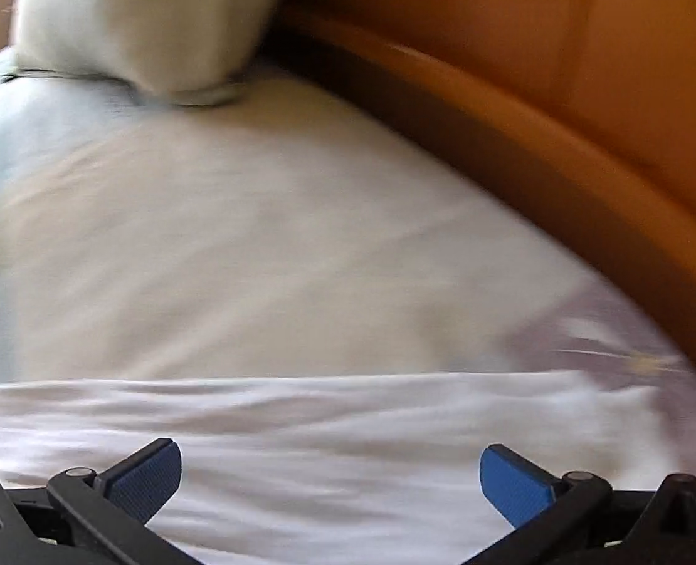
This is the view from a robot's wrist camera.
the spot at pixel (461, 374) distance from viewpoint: 21.3 cm
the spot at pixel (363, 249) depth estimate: 27.7 cm
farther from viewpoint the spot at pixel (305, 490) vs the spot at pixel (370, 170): the spot at pixel (370, 170)
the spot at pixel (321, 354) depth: 22.5 cm
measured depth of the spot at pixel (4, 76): 65.1 cm
